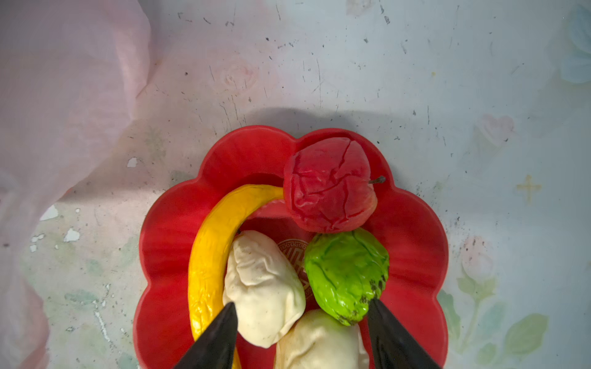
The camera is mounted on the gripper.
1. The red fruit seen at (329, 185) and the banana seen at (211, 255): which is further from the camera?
The banana
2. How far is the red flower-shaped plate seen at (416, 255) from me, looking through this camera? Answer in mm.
182 millimetres
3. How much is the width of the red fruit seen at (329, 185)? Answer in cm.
6.0 centimetres
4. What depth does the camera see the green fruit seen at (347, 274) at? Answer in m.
0.151 metres
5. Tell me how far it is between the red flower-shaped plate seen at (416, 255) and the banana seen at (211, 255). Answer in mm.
171 millimetres
